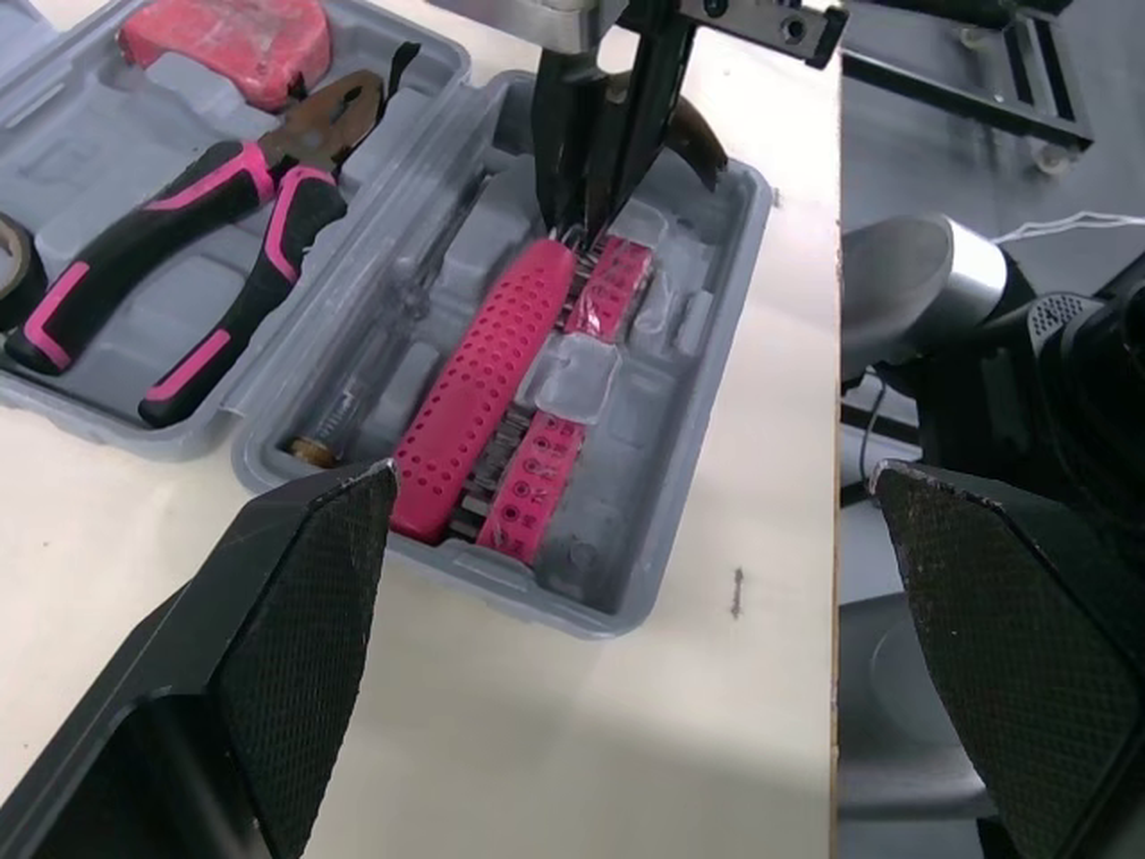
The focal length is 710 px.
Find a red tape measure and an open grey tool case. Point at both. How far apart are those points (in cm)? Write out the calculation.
Red tape measure: at (224, 38), depth ~ 24.5 cm
Open grey tool case: at (689, 392), depth ~ 22.4 cm
Difference in the image plane ~ 20.1 cm
Depth difference = 24.5 - 22.4 = 2.1 cm
Straight-line distance = sqrt(difference in the image plane**2 + depth difference**2) = sqrt(20.1**2 + 2.1**2) = 20.2 cm
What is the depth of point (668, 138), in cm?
23.2
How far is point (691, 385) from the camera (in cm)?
22.6
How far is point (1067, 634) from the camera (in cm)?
6.4
